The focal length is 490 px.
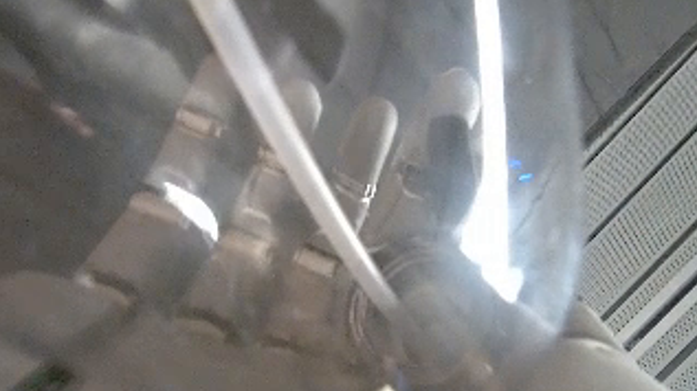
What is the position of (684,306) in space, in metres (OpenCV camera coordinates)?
(0.890, 0.275, 1.294)

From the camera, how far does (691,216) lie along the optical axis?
136.4cm

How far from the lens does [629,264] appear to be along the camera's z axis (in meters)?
1.378

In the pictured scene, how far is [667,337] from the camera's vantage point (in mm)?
1284

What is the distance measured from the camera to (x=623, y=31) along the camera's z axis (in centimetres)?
79.5

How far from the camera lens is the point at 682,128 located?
1.453 meters

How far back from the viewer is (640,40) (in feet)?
2.682

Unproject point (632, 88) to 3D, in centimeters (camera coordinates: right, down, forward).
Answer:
(48.5, -16.6, 86.2)

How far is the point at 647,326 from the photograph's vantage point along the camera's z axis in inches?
51.93

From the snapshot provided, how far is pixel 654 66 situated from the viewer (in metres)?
0.856

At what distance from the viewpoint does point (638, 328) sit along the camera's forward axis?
132.1 centimetres
